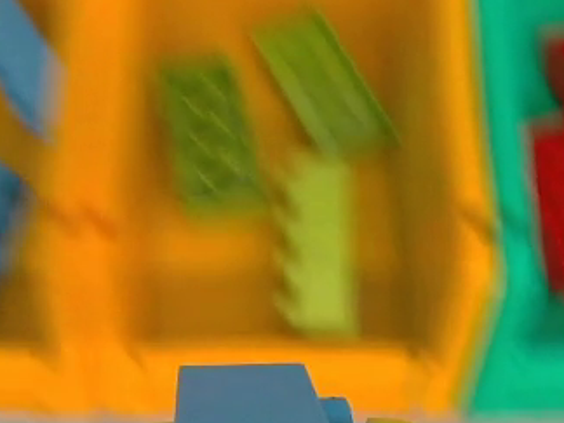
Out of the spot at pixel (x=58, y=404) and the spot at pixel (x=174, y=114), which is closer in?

spot at pixel (x=58, y=404)

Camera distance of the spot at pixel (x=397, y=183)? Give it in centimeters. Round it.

28

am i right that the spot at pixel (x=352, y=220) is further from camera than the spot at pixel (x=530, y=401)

yes

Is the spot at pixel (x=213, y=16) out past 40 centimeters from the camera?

no

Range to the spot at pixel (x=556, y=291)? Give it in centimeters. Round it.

27

